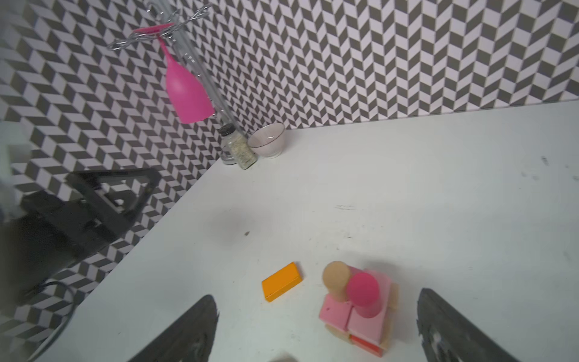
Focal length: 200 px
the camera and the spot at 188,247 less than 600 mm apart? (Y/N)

Y

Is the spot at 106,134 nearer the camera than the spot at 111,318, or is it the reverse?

the spot at 111,318

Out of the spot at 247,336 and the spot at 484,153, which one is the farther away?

the spot at 484,153

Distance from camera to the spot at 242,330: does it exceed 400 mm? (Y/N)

N

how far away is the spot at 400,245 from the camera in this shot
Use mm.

roughly 291 mm

